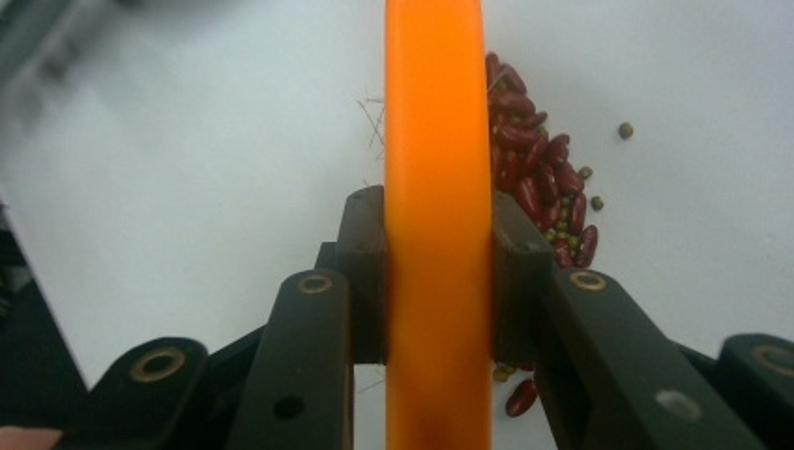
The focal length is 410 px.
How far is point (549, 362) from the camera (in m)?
0.072
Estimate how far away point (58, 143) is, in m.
0.257
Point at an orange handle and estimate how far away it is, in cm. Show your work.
Pixel: (437, 111)
Edges: (386, 225), (489, 225)
Apparent size = 489 - 386 = 103 px
Physical size ≈ 2.1 cm
Depth = focal length * physical size / apparent size = 410 * 2.1 / 103 = 8.4 cm
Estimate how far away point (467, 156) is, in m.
0.081
